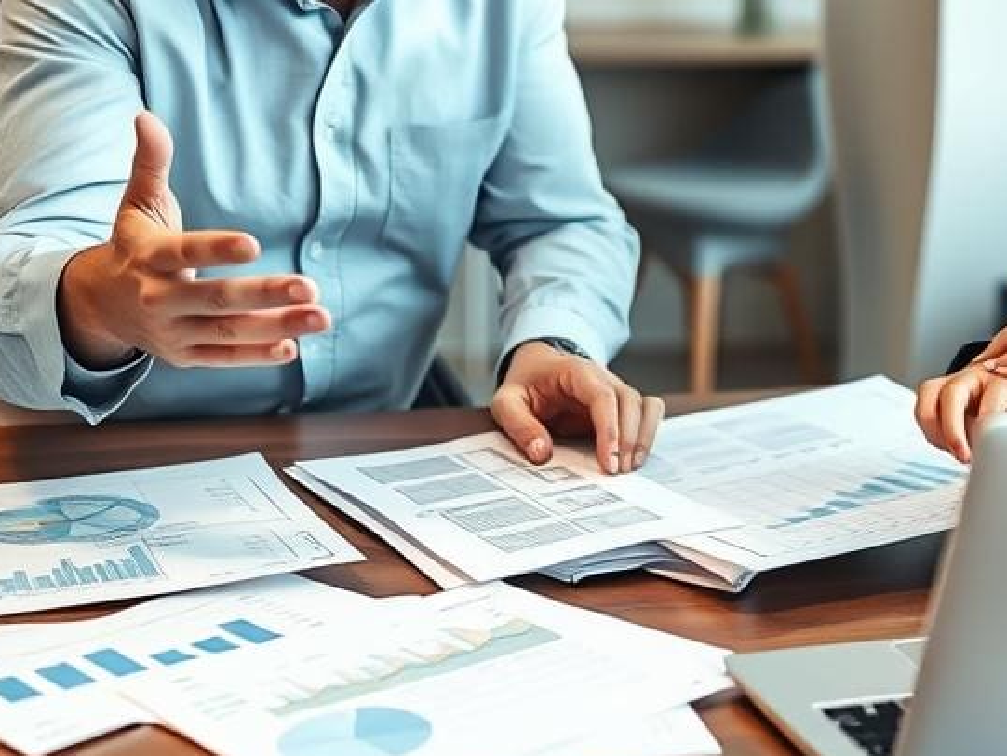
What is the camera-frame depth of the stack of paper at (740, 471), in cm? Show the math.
Edges: (542, 571), (965, 487)
True size parallel to the image plane ≈ 32.3 cm
Size in the image = √((965 - 542)² + (571 - 487)²) = 431 px
Focal length ≈ 1960 px
Depth = focal length × true size / size in the image = 1960 × 32.3 / 431 = 146.9 cm
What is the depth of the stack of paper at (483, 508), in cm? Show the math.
Edges: (289, 469), (729, 525)
True size parallel to the image plane ≈ 31.2 cm
Size in the image = √((729 - 289)² + (525 - 469)²) = 444 px
Depth = focal length × true size / size in the image = 1960 × 31.2 / 444 = 137.7 cm
